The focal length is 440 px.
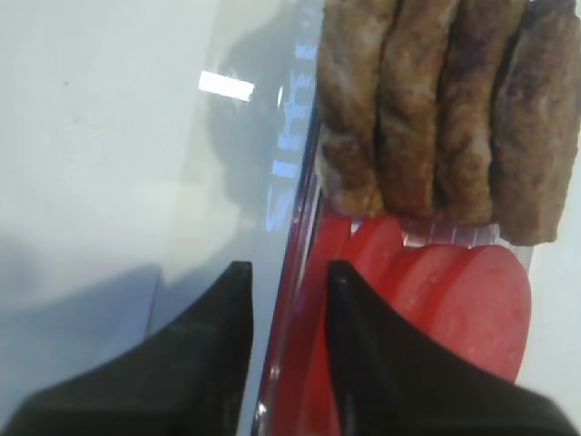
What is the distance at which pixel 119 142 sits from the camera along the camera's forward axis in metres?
0.168

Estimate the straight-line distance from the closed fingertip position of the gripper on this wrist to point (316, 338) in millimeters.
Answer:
15

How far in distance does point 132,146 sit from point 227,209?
0.043 meters

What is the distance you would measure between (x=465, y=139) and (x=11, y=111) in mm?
154

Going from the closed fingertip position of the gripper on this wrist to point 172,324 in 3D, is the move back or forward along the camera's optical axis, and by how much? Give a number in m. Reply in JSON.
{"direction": "back", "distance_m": 0.039}

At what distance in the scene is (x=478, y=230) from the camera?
0.187 metres

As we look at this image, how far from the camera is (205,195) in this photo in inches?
6.94

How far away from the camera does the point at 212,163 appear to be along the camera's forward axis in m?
0.176

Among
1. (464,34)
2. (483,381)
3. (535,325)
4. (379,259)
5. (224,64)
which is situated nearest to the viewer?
(483,381)

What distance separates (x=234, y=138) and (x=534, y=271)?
0.521ft

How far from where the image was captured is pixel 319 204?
139mm

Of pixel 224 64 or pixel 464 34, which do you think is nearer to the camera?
pixel 464 34

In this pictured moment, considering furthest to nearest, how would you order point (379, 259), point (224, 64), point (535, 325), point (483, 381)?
1. point (535, 325)
2. point (224, 64)
3. point (379, 259)
4. point (483, 381)

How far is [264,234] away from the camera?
18.2cm

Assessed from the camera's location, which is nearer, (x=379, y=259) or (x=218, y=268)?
(x=379, y=259)

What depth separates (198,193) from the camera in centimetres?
17.6

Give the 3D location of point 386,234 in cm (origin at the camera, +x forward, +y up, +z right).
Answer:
(15.3, -1.0, 3.2)

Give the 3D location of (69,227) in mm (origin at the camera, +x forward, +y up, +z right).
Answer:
(166, -9, -83)

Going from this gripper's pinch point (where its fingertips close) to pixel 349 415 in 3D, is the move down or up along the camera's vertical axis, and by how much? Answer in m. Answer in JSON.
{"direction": "down", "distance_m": 0.017}

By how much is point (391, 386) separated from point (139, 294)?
13.4 centimetres

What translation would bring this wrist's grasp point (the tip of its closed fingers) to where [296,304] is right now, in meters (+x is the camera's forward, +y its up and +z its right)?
(0.006, -0.004, 0.001)

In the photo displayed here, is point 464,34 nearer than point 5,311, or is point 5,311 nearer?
point 464,34

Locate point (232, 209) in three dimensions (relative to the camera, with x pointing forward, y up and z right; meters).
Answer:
(0.179, -0.002, -0.024)

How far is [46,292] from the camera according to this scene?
0.540ft

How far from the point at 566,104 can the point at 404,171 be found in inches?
3.74

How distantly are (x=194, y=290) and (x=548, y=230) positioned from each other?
13.8cm

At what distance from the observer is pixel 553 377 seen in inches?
8.86
